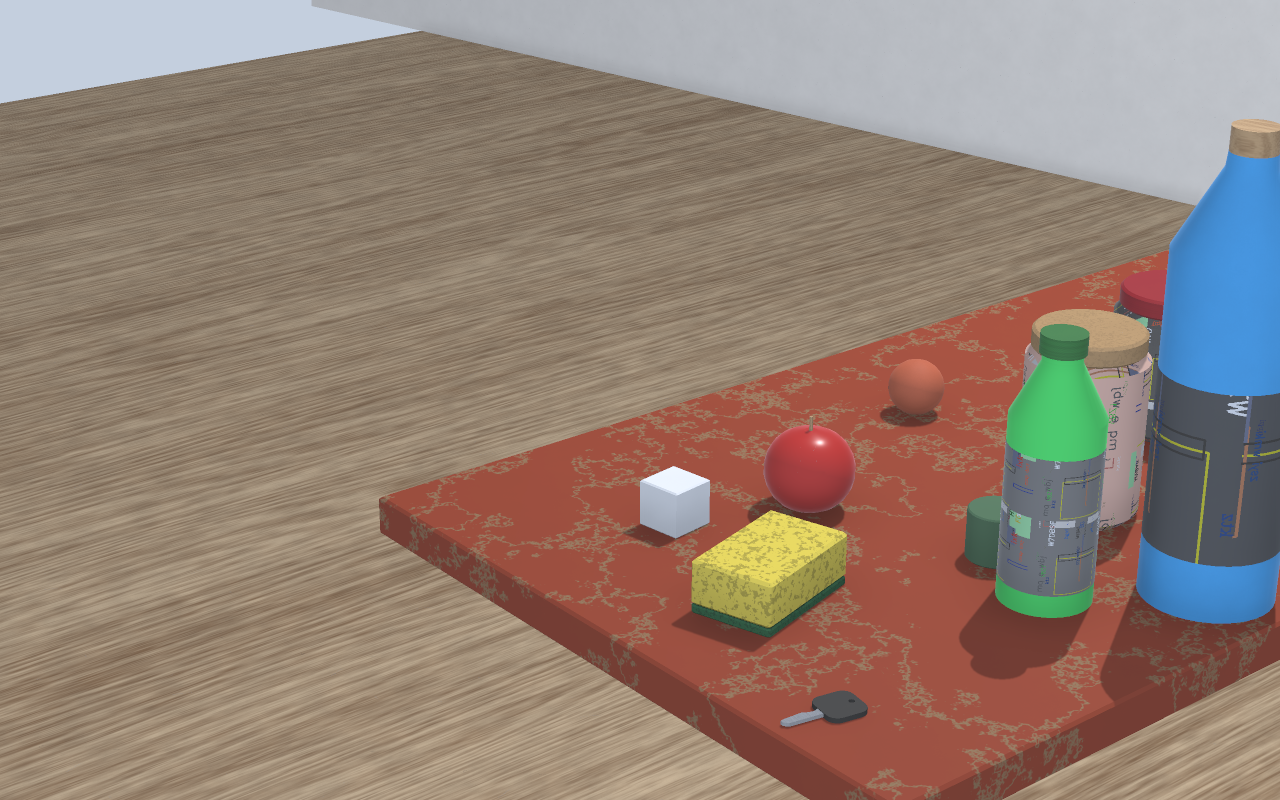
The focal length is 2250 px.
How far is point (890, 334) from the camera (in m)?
4.30
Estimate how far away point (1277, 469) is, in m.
1.39
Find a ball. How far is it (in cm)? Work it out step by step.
Pixel: (916, 386)
Opposite edges: (888, 387), (943, 387)
Apparent span = 943 − 888 = 55 px
Actual span ≈ 4.1 cm
Distance = focal length × actual span / apparent span = 2250 × 4.1 / 55 = 167.7 cm
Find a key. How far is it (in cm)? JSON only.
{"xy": [831, 709], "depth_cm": 131.0}
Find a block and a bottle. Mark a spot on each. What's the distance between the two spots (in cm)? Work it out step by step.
Block: pixel (674, 502), depth ≈ 151.5 cm
Bottle: pixel (1219, 399), depth ≈ 136.1 cm
Gap in the image plane ≈ 33.5 cm
Depth gap = 151.5 − 136.1 = 15.4 cm
Distance = √(gap in the image plane² + depth gap²) = √(33.5² + 15.4²) = 36.9 cm
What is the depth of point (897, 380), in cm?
170.9
